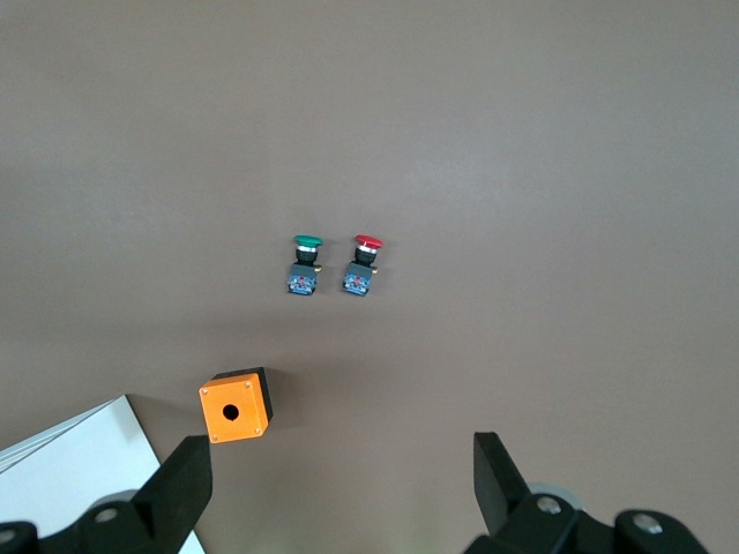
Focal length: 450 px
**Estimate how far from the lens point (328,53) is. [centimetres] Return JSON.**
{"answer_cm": 59.8}

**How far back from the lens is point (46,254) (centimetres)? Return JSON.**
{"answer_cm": 63.8}

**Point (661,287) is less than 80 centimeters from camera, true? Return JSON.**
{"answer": true}

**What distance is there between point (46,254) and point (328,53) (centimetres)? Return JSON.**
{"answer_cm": 49.2}

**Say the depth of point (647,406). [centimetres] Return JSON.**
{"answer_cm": 64.3}

